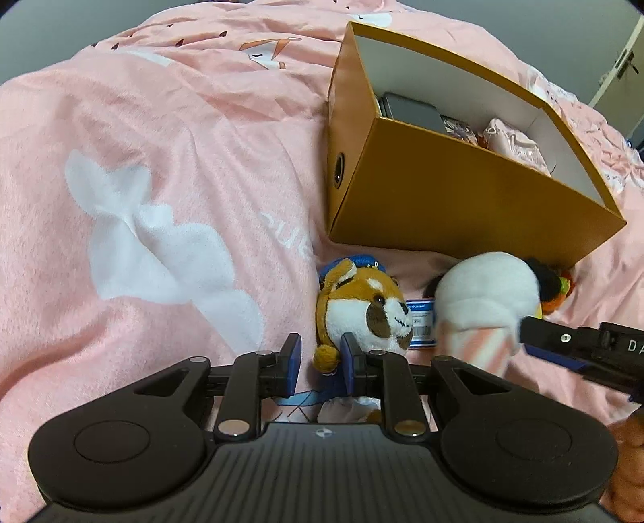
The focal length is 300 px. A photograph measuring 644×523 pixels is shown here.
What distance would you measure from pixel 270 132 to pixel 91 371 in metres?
0.233

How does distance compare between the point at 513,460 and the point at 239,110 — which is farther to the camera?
the point at 239,110

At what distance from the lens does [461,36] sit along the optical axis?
40.3 cm

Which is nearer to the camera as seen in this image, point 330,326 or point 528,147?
point 330,326

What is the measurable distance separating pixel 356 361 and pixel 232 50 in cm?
39.6

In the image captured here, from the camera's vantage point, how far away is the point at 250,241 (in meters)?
0.175

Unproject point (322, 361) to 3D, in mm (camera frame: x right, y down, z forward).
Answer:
(0, 47, 148)

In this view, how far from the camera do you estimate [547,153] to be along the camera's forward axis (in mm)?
299

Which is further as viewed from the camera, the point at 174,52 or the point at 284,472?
the point at 174,52

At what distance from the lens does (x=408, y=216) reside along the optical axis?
0.199 m

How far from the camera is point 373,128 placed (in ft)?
0.460

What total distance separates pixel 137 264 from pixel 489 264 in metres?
0.220

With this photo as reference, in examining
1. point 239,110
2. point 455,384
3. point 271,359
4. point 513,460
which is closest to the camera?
point 513,460

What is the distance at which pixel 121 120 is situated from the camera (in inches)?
5.78

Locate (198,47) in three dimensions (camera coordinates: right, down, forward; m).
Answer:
(-0.177, -0.315, 0.312)

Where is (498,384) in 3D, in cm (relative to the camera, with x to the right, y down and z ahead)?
(5.1, 3.3, 7.1)

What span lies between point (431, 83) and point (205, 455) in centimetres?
39.2

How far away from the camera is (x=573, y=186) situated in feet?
0.850

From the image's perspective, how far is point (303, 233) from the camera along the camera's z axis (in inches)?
7.65

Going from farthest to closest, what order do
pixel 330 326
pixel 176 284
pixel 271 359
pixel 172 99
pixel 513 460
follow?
pixel 172 99 > pixel 330 326 > pixel 176 284 > pixel 271 359 > pixel 513 460

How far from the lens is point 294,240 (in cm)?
19.0

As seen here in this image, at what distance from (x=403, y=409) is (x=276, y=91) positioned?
1.008 feet

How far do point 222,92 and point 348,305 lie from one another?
0.235 m
